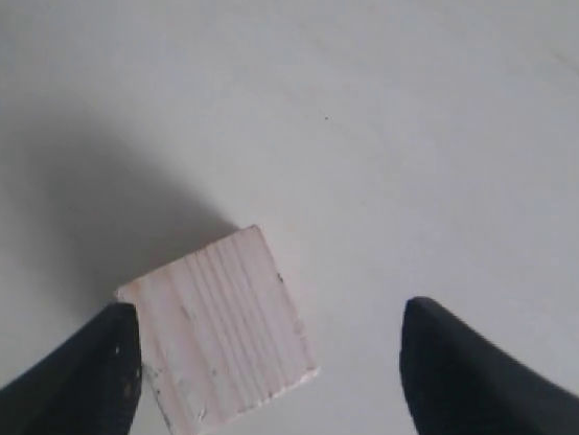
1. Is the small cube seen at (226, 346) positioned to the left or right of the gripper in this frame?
Left.
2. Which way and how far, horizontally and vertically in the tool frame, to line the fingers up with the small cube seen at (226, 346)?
0.013 meters left, 0.024 meters down.
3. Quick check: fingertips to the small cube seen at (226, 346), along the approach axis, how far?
0.030 meters.
